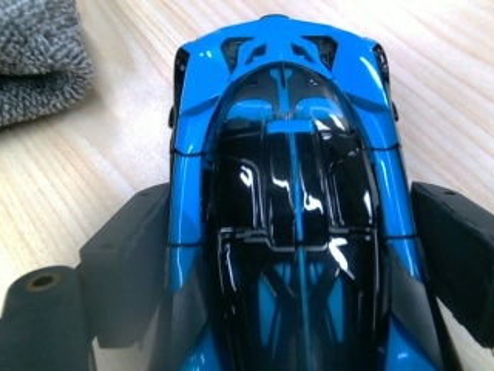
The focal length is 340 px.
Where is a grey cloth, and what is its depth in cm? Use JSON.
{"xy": [13, 61], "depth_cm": 9.8}
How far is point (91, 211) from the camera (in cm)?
10.9
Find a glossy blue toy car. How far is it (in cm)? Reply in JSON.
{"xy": [292, 224], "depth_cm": 6.3}
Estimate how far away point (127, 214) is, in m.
0.074
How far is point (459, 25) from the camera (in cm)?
14.3
